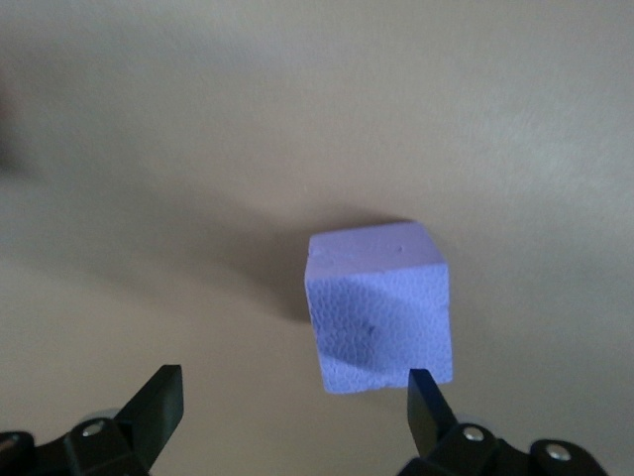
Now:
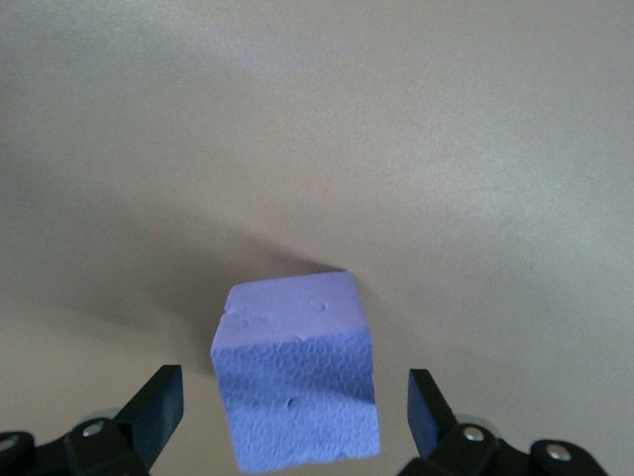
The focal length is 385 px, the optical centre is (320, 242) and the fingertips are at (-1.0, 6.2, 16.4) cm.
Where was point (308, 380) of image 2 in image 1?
[389, 309]
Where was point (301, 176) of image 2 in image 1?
[375, 132]
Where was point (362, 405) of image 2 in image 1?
[437, 334]
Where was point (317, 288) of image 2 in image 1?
[392, 234]
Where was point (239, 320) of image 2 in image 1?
[324, 259]
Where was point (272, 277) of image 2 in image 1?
[349, 228]
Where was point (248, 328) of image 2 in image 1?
[334, 264]
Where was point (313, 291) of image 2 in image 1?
[388, 237]
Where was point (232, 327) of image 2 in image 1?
[319, 264]
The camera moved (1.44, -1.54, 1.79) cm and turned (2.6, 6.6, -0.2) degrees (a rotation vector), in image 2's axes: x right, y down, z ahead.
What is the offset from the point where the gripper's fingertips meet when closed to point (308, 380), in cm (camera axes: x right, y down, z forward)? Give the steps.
In image 1: (389, 309)
Lens distortion: small
Corrected for the turn = (389, 309) rotated by (-2.6, -6.6, 0.2) degrees = (344, 326)
Parallax in y = 326 - 380 = -54 px
Pixels from centre = 326 - 242 = 84 px
Depth = (focal length · move down - pixels from centre · move ahead) / parallax = (385 · (-1.54) - 84 · 1.79) / (-54) = (-592.9 - 150.36) / (-54) = -743.26 / (-54) = 13.8 cm
Right of the camera = (x - centre x) · depth / focal length = (308 - 320) · 13.8 / 385 = -0.4 cm
Down from the camera = (y - centre y) · depth / focal length = (380 - 242) · 13.8 / 385 = 4.9 cm
Offset = (right, down, depth) - fingertips = (-0.4, 4.9, 13.8) - (-1.0, 6.2, 16.4) = (0.6, -1.3, -2.6) cm
If I closed now, would that point be between the fingertips? maybe
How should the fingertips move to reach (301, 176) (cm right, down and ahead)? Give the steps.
In image 1: (375, 132)
Lens distortion: small
Corrected for the turn = (375, 132) rotated by (-2.6, -6.6, 0.2) degrees = (330, 152)
Parallax in x = 330 - 301 = 29 px
Pixels from centre = 330 - 320 = 10 px
Depth = (focal length · move right - pixels from centre · move ahead) / parallax = (385 · 1.44 - 10 · 1.79) / 29 = (554.4 - 17.9) / 29 = 536.5 / 29 = 18.5 cm
Right of the camera = (x - centre x) · depth / focal length = (301 - 320) · 18.5 / 385 = -0.9 cm
Down from the camera = (y - centre y) · depth / focal length = (176 - 242) · 18.5 / 385 = -3.2 cm
Offset = (right, down, depth) - fingertips = (-0.9, -3.2, 18.5) - (-1.0, 6.2, 16.4) = (0.1, -9.4, 2.1) cm
If I closed now, would that point be between the fingertips? no
